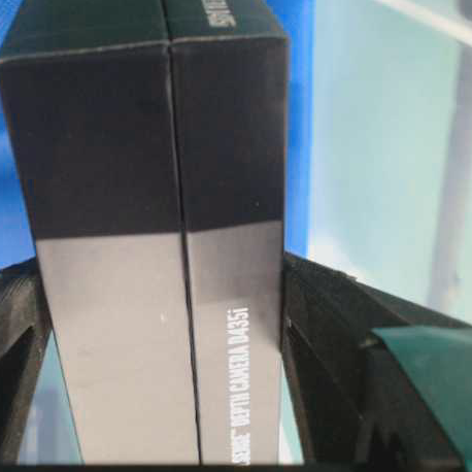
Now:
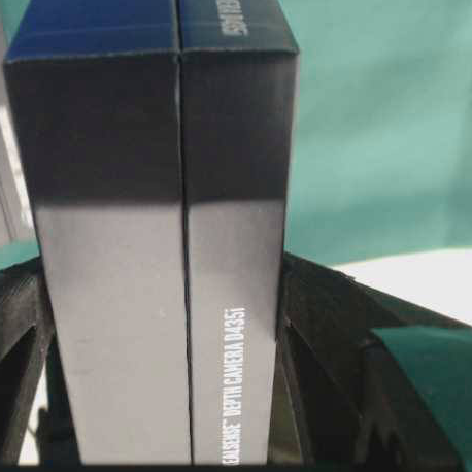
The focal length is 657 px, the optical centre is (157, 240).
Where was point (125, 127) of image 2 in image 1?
moved
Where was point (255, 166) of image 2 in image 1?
moved
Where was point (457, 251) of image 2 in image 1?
out of view
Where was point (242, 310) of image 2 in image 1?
moved
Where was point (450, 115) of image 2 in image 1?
out of view
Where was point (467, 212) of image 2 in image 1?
out of view
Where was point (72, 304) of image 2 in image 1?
moved
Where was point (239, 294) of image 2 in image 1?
moved
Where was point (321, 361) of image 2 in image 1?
on the gripper
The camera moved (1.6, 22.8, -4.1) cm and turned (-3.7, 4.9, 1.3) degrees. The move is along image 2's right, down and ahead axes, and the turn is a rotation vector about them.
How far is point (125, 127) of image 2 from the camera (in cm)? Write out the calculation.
In image 1: it moved, so can't triangulate
Depth ~ 12.5 cm
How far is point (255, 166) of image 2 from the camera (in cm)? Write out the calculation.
In image 1: it moved, so can't triangulate
Depth ~ 13.1 cm
